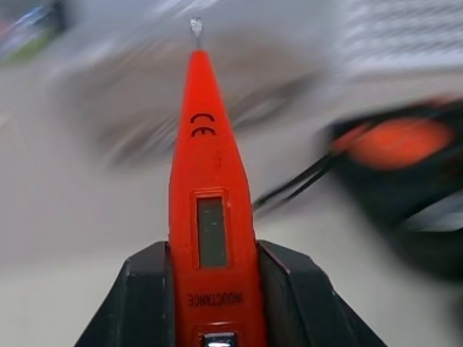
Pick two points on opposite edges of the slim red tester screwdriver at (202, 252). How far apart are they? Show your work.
Real size ≈ 1.5 cm
Edges: (171, 254), (256, 251)
Size in the image = √((256 − 171)² + (254 − 251)²) = 85 px
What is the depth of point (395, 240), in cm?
23.7
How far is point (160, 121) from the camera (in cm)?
33.3
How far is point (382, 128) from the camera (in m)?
0.283
